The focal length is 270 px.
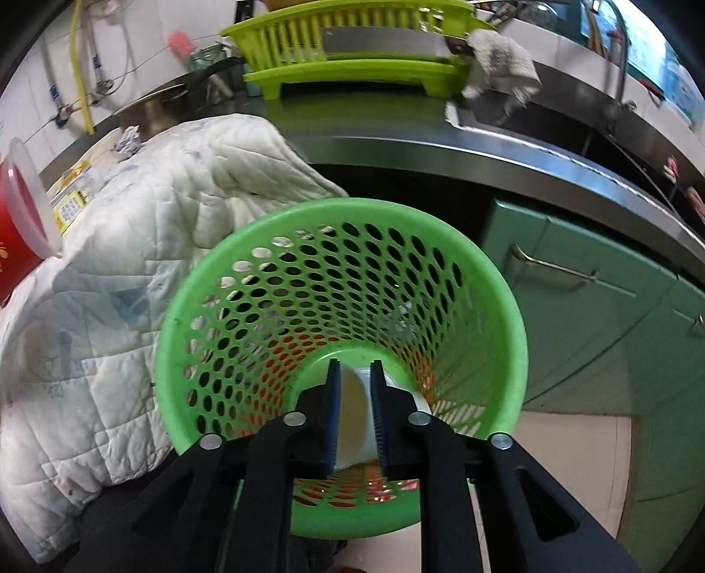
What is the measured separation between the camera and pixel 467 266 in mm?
206

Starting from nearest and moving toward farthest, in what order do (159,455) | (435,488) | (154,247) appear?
(435,488) → (154,247) → (159,455)

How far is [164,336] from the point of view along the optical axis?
173 millimetres

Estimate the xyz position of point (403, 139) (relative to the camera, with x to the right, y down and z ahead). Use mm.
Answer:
(46, -144, 210)

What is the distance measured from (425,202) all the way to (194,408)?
0.940ft

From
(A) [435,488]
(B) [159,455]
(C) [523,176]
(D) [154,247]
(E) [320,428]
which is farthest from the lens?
(B) [159,455]

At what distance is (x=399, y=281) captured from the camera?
28.9cm

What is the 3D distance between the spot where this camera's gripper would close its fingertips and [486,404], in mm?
95

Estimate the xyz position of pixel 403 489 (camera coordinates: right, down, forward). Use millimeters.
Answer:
(31, 114, 132)

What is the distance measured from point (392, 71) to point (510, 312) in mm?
378

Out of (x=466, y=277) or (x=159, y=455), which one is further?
(x=159, y=455)

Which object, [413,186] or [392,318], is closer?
[413,186]

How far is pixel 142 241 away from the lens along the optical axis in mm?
197

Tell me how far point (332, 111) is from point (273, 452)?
35.0 centimetres

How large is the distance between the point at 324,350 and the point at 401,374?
12.1cm

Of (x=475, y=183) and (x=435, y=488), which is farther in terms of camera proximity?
(x=475, y=183)

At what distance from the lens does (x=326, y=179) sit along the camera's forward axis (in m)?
0.276

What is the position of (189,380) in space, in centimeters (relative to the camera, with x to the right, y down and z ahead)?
(-12.7, 6.3, 17.8)

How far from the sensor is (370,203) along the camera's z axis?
243mm

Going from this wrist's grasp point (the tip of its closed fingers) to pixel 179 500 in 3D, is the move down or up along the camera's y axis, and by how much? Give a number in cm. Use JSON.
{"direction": "down", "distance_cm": 1.7}

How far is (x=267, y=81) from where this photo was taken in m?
0.350

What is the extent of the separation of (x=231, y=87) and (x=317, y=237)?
0.588 meters

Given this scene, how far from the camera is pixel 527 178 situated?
191 mm

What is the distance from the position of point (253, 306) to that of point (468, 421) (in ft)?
0.759

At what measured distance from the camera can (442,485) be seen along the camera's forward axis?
2.03 inches

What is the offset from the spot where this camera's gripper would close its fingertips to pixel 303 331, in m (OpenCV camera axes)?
(-0.067, 0.007, 0.233)

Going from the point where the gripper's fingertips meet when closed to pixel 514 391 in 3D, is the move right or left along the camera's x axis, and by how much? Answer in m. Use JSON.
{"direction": "right", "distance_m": 0.095}
